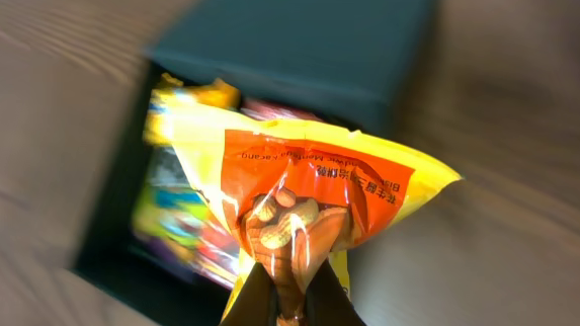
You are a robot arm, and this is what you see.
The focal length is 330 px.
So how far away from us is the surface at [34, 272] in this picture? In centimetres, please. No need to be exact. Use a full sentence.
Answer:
In camera coordinates, the surface at [34, 272] has a depth of 37cm.
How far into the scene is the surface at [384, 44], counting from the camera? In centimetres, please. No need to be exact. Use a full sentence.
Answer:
The photo places the surface at [384, 44] at a depth of 21cm.
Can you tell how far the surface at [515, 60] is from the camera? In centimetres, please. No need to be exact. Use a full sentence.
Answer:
Along the camera's viewing axis, the surface at [515, 60] is 24cm out.
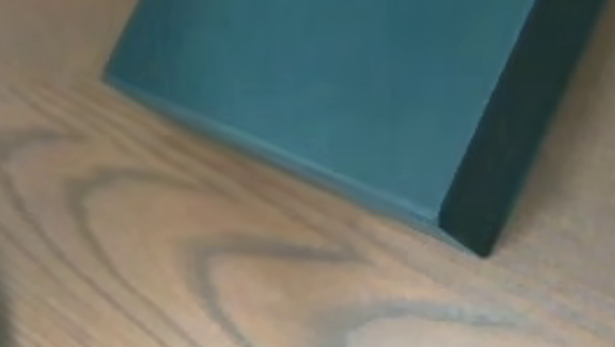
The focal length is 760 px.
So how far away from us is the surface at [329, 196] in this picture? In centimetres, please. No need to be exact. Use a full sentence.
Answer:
In camera coordinates, the surface at [329, 196] has a depth of 41cm.
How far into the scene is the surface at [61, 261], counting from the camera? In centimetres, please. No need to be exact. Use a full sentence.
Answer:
The photo places the surface at [61, 261] at a depth of 49cm.
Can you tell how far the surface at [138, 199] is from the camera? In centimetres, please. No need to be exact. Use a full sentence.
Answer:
Along the camera's viewing axis, the surface at [138, 199] is 47cm out.
